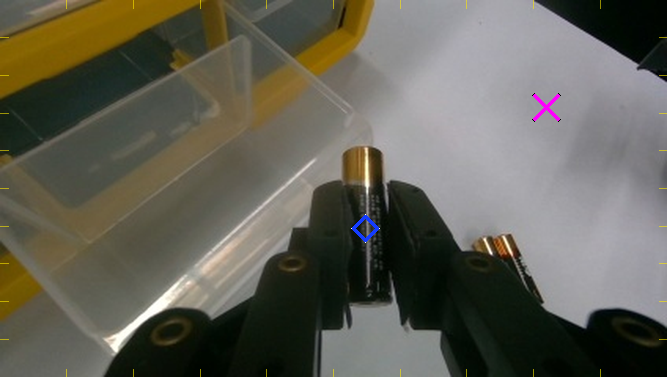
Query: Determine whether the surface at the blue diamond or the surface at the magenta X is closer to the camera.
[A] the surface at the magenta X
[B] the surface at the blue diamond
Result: B
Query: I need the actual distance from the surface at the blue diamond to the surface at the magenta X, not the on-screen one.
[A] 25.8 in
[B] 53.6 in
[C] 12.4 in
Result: C
